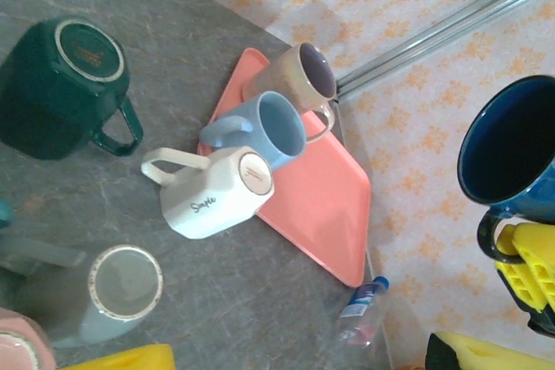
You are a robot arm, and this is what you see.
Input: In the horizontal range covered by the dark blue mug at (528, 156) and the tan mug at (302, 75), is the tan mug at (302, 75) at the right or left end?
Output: left
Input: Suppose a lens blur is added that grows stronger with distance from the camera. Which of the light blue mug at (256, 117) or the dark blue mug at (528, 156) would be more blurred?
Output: the light blue mug
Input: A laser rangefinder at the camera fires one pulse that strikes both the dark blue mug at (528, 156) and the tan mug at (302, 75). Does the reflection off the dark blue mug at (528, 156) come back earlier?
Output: yes
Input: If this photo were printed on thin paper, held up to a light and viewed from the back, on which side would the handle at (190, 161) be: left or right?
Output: right
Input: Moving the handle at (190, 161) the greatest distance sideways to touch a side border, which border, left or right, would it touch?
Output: right
